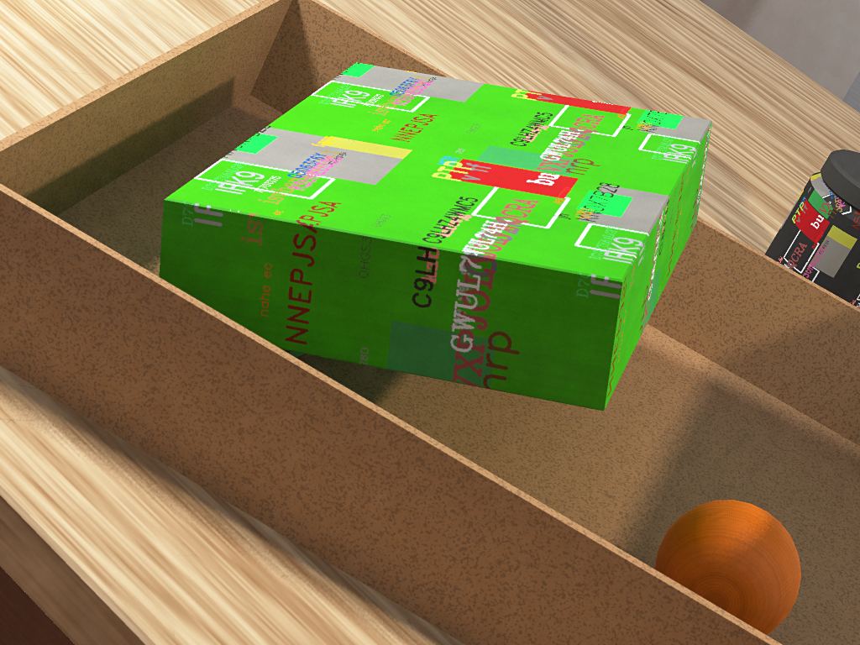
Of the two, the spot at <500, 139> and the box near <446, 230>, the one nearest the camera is the box near <446, 230>.
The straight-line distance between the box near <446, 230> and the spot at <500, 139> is 15.9 centimetres.
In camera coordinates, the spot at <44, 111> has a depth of 114.6 centimetres.
